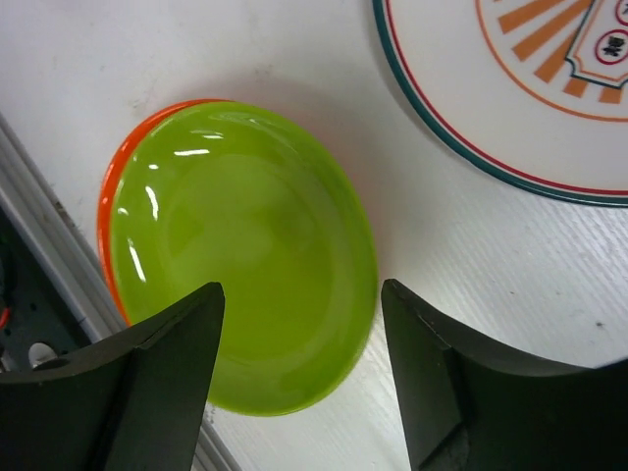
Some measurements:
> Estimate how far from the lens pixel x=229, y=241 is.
The depth is 195 mm.
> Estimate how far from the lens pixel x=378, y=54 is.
The depth is 164 mm.
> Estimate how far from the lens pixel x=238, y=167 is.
The depth is 182 mm.
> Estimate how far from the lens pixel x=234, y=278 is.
The depth is 198 mm.
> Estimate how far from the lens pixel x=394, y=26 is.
The depth is 148 mm.
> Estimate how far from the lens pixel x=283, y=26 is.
The depth is 175 mm.
